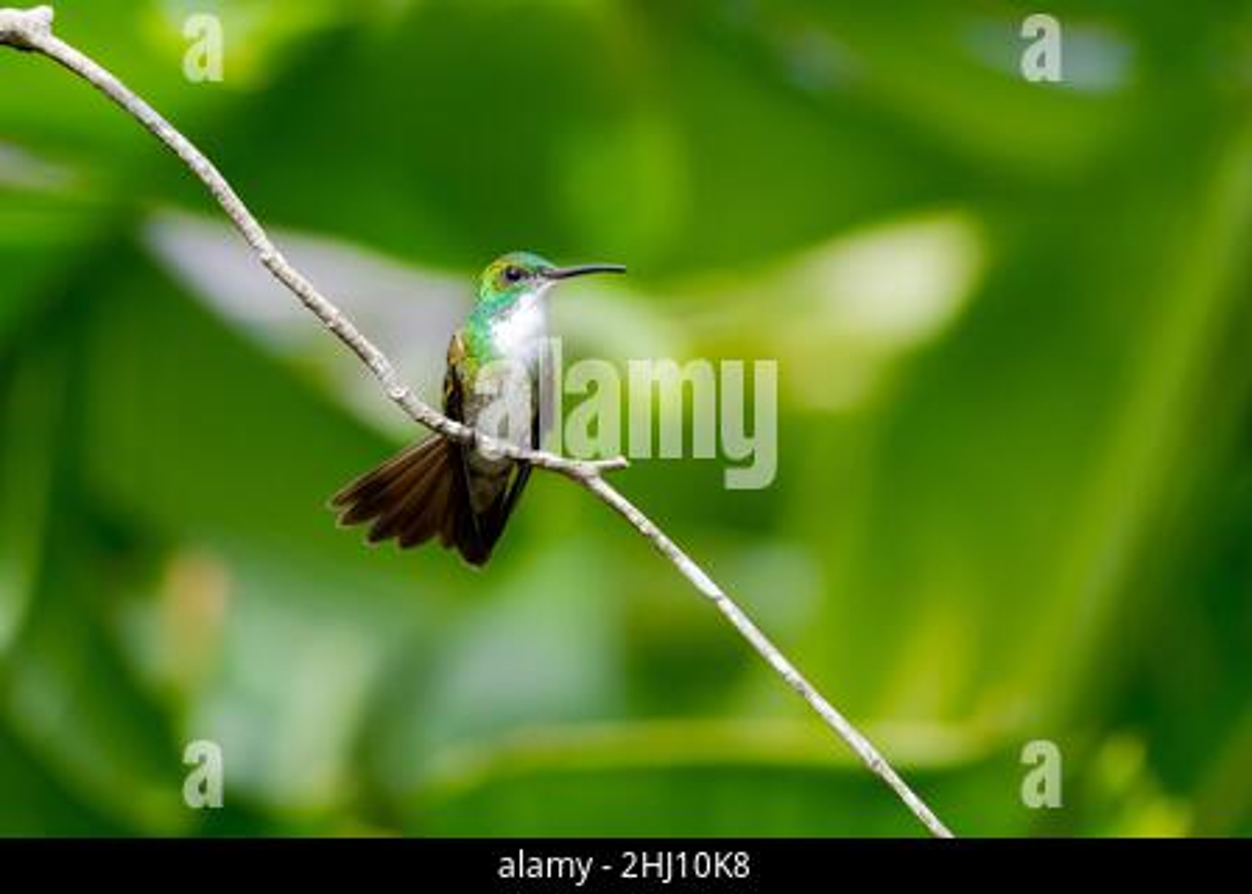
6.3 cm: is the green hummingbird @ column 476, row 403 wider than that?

no

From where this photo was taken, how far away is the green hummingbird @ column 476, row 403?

0.819 m

